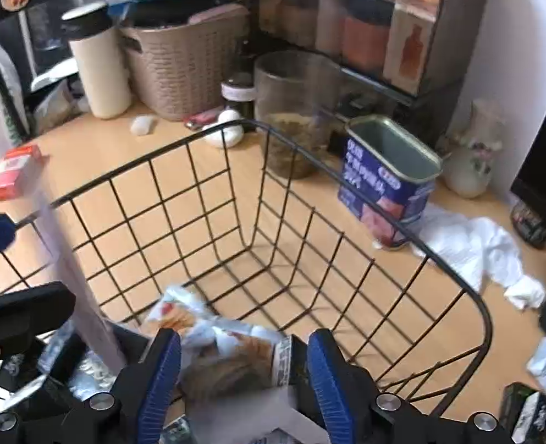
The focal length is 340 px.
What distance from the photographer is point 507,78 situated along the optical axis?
306mm

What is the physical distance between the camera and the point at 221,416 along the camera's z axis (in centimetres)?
16.0

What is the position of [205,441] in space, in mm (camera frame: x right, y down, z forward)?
(-34, 116, 150)

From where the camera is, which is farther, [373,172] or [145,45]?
[145,45]

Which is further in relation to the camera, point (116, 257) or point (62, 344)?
point (116, 257)

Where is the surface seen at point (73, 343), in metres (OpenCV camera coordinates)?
(-0.127, 0.076, 0.180)

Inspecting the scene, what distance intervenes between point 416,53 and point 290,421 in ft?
0.978

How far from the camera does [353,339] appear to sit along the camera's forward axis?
0.815ft

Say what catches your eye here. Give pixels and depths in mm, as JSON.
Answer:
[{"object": "blurred dark tissue pack", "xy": [238, 375], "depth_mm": 175}]

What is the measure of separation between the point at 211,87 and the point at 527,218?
1.414ft

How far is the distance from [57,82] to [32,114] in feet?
0.538

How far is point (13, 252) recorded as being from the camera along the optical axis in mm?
286

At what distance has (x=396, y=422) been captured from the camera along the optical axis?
0.210 feet

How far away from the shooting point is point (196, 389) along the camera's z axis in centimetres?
17.2

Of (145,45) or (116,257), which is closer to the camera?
(116,257)

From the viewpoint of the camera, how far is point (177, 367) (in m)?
0.102

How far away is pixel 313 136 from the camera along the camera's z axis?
33.4 centimetres

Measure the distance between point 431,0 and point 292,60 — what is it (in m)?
0.157
